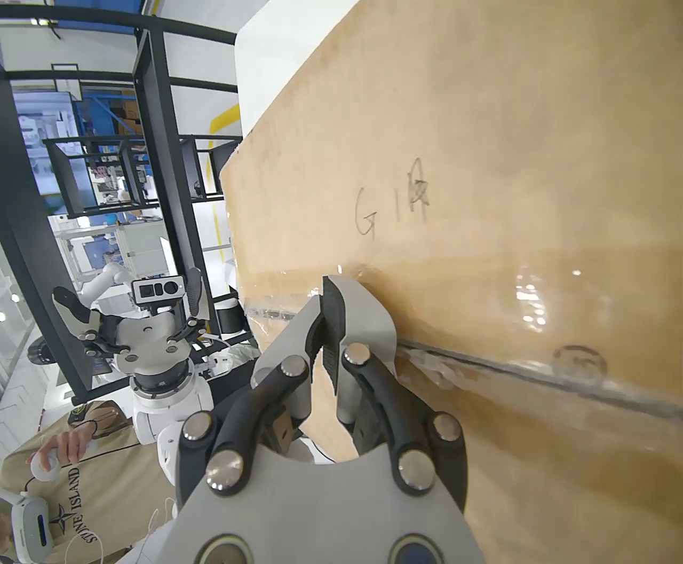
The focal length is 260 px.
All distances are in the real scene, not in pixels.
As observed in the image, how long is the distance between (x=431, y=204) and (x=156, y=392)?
1.229ft

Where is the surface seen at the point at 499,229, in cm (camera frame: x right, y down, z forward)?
(4.7, -1.4, 7.0)

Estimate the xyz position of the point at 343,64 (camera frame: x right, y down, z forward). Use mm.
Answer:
(5, -84, 96)

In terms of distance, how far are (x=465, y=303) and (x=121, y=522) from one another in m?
1.006

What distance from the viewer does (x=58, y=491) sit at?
23.70 inches

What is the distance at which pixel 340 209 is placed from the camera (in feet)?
0.387

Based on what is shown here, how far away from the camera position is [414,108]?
0.262ft

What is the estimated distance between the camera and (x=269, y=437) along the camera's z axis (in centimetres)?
7.2

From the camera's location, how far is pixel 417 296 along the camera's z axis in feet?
0.316

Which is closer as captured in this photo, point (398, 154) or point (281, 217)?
point (398, 154)

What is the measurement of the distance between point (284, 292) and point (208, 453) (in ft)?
0.394

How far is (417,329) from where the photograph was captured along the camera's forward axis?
100mm

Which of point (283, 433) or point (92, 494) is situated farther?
point (92, 494)

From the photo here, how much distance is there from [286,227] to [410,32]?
0.352 ft

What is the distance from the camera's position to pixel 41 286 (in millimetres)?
515

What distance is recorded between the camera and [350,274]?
0.123 meters

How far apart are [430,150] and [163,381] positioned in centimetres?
36.8

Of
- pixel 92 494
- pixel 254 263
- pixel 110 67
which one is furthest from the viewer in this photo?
pixel 110 67

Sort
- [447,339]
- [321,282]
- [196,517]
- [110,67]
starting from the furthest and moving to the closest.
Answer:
[110,67] → [321,282] → [447,339] → [196,517]

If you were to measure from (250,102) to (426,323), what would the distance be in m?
0.535

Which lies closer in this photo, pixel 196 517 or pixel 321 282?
pixel 196 517

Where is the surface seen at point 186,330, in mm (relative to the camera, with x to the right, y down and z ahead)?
(-158, 55, 284)

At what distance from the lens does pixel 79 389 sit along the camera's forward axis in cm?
55.5
